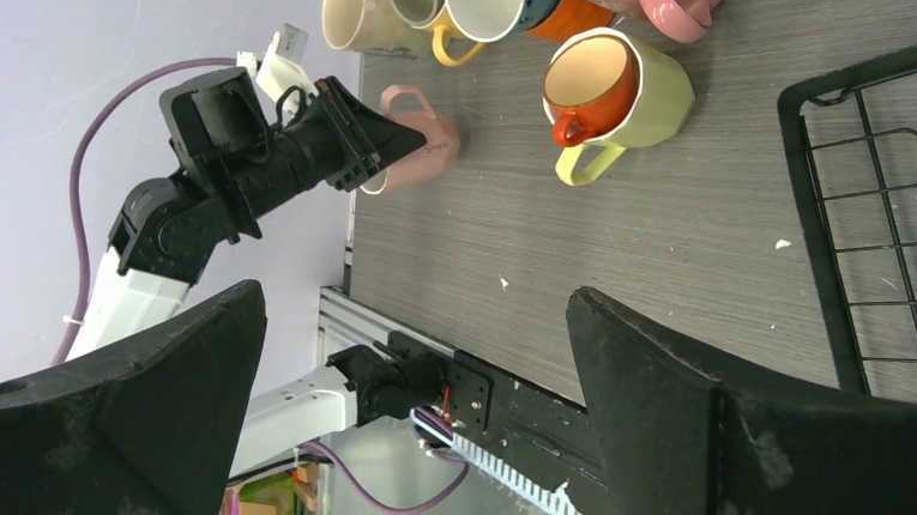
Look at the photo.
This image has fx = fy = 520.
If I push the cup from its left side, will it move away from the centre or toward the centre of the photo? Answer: away from the centre
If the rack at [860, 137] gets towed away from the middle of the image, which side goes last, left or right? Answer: left
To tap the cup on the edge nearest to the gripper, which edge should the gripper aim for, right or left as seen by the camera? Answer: left
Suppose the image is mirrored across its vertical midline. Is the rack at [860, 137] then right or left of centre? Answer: left
